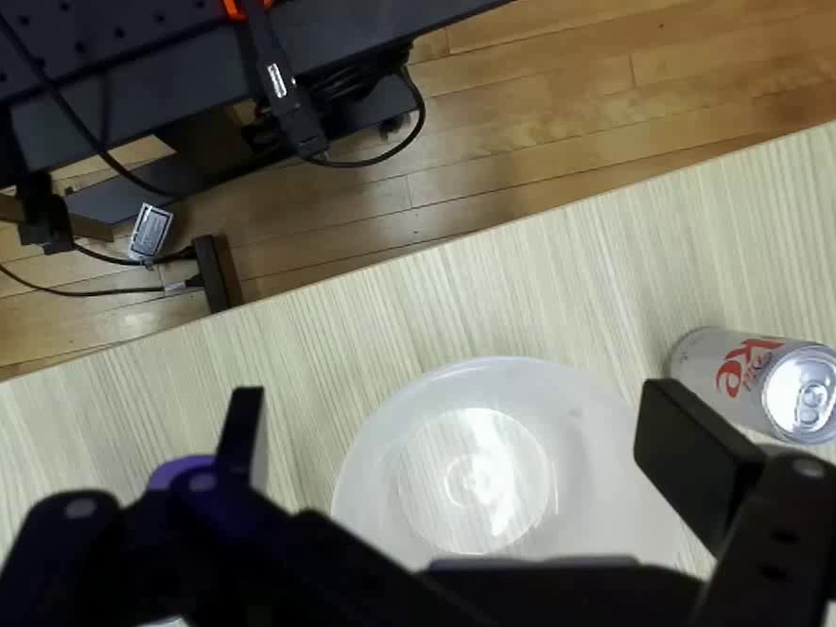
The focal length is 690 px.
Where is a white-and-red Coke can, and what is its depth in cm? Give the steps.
Location: (781, 384)
Edges: (757, 431), (773, 336)
Size in pixels = √((773 - 757)² + (431 - 336)²) = 96 px
Physical size ≈ 5.4 cm
Depth = focal length · physical size / size in pixels = 690 · 5.4 / 96 = 38.8 cm
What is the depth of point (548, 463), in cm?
47.9
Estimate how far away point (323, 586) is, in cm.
8.3
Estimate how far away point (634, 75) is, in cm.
116.1
